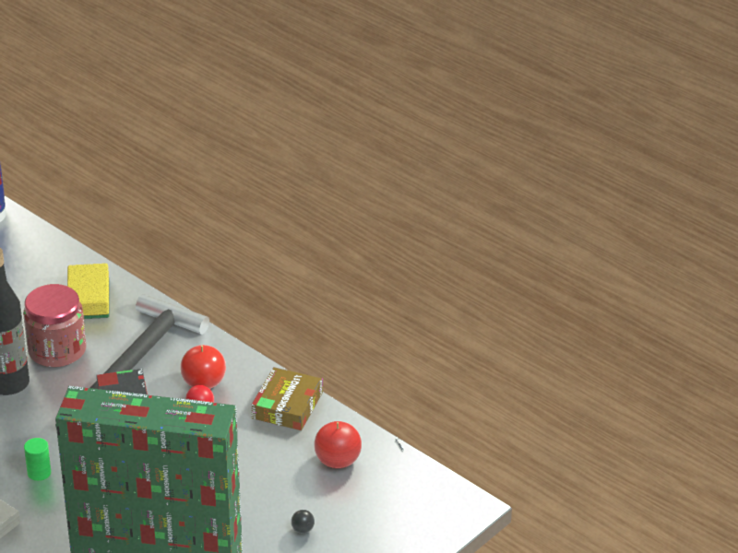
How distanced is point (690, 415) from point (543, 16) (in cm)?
141.7

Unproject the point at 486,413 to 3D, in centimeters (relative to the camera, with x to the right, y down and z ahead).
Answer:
(22.0, 25.7, 409.2)

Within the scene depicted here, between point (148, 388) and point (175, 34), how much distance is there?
2169 mm

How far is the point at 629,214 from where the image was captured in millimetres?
4578

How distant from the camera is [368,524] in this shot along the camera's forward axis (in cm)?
286.7

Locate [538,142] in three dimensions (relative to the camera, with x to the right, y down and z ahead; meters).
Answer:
(0.371, -0.294, 4.781)

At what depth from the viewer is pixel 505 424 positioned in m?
4.068

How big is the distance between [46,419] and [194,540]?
0.407m

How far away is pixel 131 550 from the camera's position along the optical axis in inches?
108.00

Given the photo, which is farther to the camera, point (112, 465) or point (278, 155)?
point (278, 155)

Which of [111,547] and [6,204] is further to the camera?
[6,204]

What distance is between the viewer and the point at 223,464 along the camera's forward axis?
2.623 m

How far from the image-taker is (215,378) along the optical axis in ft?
9.990

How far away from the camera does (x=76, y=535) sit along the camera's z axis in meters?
2.743

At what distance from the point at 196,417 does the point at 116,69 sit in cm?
248.9

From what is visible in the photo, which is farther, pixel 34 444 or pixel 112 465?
pixel 34 444

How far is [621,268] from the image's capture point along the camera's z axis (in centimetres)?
443.5

